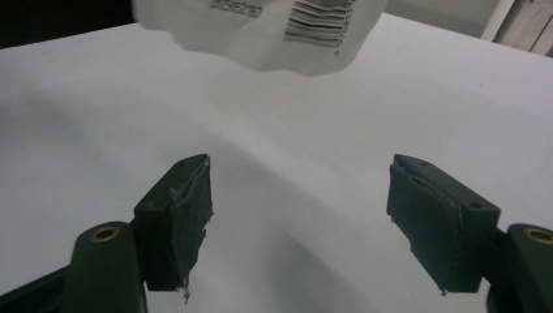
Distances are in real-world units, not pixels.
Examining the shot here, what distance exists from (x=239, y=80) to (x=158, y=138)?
95 mm

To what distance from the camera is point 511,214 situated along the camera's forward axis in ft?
0.519

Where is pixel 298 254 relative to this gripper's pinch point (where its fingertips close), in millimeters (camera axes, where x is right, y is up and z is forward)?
(2, -42, 25)

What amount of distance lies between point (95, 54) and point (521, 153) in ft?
1.236

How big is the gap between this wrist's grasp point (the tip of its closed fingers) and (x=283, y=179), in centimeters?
6.0

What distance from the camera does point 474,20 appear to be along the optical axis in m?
1.315

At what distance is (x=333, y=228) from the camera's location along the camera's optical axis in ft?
0.487

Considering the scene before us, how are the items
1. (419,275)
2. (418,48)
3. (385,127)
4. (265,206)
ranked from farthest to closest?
(418,48) → (385,127) → (265,206) → (419,275)

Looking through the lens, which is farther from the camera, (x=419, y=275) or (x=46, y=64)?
(x=46, y=64)

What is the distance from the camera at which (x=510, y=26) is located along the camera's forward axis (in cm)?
148.2

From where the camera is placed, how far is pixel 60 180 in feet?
0.548

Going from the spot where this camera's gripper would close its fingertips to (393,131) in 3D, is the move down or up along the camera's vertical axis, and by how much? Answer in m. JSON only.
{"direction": "up", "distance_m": 0.025}

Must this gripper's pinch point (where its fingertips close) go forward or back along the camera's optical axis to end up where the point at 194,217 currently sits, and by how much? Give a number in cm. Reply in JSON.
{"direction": "back", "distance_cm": 3.3}

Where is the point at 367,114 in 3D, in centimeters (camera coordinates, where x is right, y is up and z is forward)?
(7.2, 3.3, 22.4)

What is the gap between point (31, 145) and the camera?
7.35 inches

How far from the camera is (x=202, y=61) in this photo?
0.915ft

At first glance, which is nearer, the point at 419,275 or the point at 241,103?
the point at 419,275

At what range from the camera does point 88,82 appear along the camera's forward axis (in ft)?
0.803

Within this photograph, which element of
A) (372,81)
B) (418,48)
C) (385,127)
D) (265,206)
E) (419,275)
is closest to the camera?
(419,275)

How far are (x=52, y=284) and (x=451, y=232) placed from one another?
91mm

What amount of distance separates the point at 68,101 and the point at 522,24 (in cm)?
197.7

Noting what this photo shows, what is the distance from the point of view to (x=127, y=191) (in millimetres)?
163

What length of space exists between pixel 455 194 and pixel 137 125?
20.0 centimetres

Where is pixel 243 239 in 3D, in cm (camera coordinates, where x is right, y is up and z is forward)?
(-1.7, -4.2, 14.3)

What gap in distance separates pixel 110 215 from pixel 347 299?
12.7cm

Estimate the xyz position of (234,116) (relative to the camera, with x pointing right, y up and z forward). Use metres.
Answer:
(-0.032, 0.030, 0.216)

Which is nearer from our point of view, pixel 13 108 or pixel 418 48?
pixel 13 108
